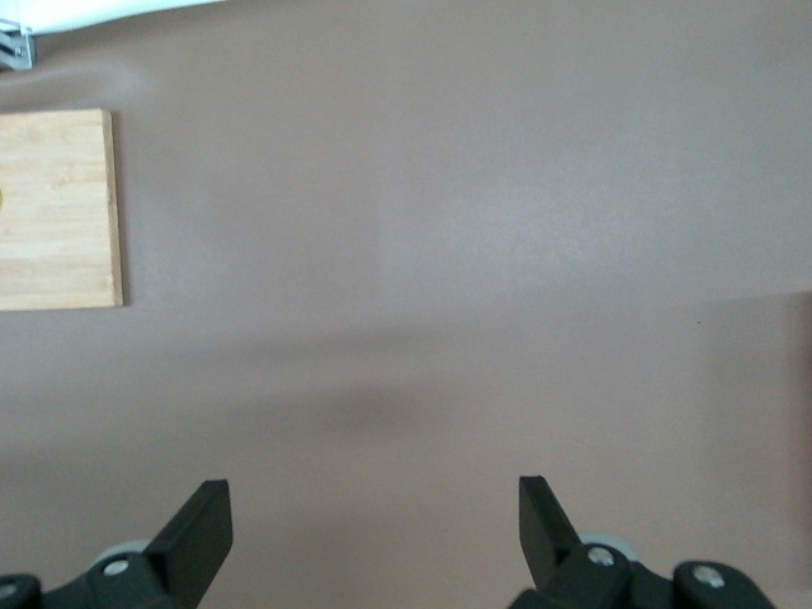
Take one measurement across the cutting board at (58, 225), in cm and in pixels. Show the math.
True size: about 23.9 cm
Edges: (54, 110), (61, 308)
Apparent size = sqrt((61 - 54)^2 + (308 - 110)^2) = 198 px
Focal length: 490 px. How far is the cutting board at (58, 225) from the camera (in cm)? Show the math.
Depth = focal length * true size / apparent size = 490 * 23.9 / 198 = 59.1 cm
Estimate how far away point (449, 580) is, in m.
0.59
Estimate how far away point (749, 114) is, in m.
0.53
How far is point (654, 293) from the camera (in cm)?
54.9
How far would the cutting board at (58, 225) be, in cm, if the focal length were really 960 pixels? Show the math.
Depth = focal length * true size / apparent size = 960 * 23.9 / 198 = 115.9 cm
